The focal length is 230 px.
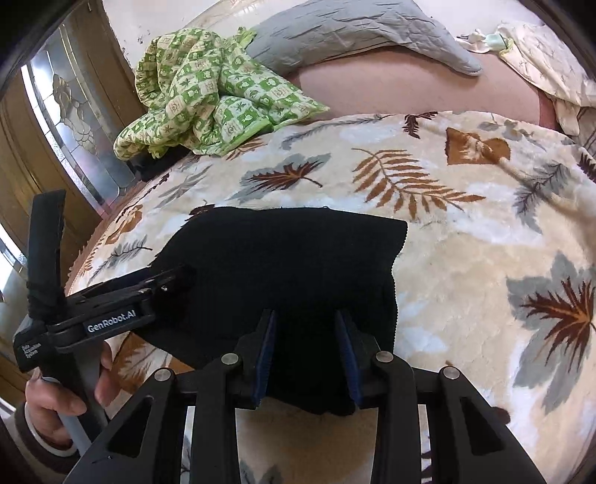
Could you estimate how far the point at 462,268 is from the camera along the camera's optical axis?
155 millimetres

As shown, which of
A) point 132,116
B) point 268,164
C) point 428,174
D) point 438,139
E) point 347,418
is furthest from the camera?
point 132,116

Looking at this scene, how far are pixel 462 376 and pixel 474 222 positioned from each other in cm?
17.7

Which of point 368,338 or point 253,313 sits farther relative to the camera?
point 253,313

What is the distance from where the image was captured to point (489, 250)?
15.5 centimetres

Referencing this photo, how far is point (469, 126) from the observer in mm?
282

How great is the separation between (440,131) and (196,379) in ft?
1.406

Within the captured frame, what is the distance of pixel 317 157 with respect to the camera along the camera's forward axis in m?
0.337

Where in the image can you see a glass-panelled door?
(70, 111)

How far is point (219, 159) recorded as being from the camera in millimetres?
451

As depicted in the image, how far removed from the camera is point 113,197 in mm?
819

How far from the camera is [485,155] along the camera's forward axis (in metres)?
0.232

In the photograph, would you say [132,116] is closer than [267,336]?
No

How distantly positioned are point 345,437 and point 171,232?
0.346m

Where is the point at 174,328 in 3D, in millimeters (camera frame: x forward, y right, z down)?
(145, -96, 53)

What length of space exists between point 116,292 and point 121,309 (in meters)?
0.019

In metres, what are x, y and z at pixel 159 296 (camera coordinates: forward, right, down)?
(0.140, -0.104, 0.029)

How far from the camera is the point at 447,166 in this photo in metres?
0.244
